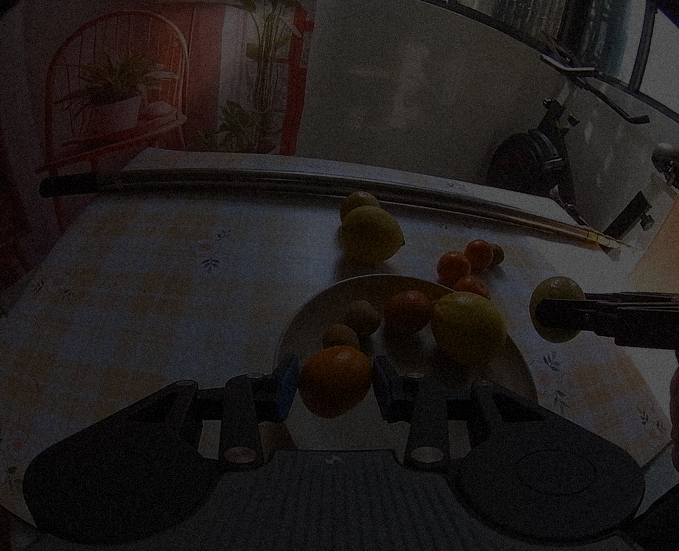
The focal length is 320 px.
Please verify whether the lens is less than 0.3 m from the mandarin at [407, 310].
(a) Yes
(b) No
a

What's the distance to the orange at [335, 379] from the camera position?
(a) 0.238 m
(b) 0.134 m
b

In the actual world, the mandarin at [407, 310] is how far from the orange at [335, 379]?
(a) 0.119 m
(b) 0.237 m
a

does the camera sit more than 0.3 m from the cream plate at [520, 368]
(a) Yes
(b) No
b

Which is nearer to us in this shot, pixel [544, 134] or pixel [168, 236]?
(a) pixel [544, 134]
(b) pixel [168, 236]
b

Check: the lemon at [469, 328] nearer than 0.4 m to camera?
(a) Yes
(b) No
a

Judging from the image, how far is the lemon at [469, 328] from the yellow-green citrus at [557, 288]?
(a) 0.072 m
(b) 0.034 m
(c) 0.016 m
a

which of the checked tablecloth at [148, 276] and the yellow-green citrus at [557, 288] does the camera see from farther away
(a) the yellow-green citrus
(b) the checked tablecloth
b

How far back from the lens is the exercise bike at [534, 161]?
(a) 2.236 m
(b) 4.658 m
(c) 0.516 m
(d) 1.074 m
d

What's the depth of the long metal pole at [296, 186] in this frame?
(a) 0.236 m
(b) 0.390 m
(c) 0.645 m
b

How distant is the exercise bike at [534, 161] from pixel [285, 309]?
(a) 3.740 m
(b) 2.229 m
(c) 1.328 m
c

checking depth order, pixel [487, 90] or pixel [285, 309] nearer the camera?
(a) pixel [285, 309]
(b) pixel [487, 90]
a

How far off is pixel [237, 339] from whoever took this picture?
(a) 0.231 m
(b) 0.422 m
a

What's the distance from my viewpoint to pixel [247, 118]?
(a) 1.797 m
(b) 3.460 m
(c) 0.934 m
c

